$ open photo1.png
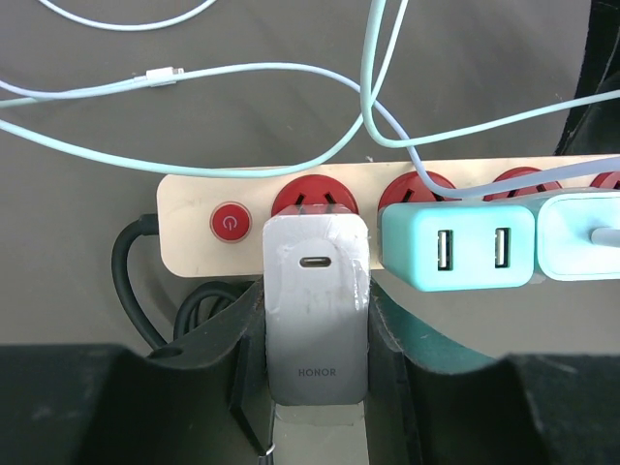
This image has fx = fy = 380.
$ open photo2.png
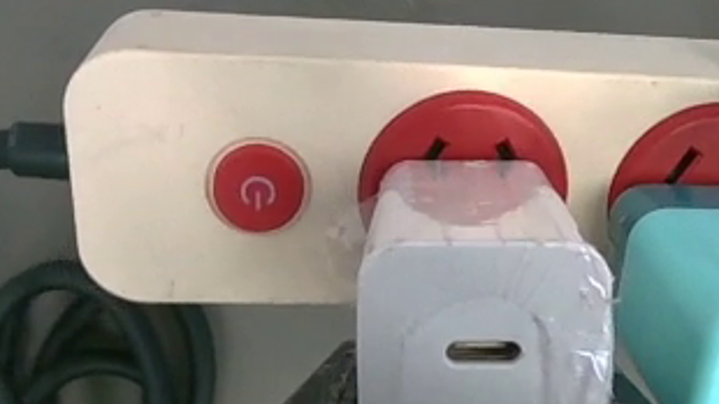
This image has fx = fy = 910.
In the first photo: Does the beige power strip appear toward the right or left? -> left
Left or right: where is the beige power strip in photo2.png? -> right
